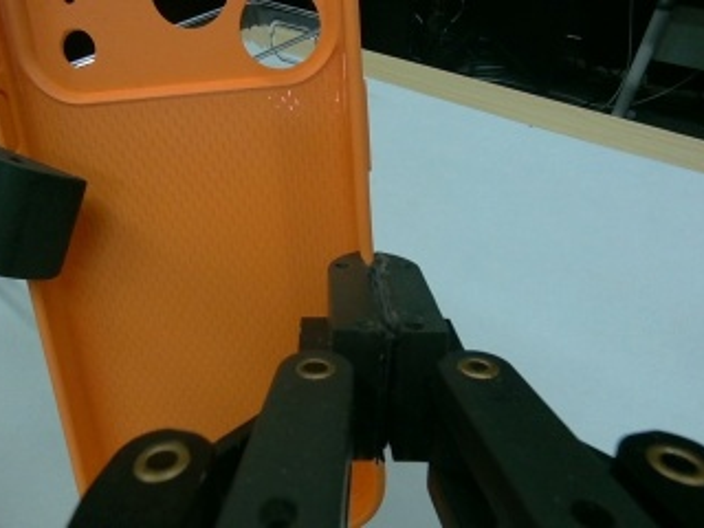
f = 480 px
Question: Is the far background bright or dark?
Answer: Mostly dark

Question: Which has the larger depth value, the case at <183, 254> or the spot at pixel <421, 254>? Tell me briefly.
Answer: That's the spot at pixel <421, 254>.

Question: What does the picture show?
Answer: A black gripper is in front of an orange phone case with camera cutouts, above a pale surface with a dark background behind it.

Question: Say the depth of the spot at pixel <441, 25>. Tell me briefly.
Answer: About 182 cm from the camera.

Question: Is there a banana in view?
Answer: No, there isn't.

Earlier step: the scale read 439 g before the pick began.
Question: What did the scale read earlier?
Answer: 439 g

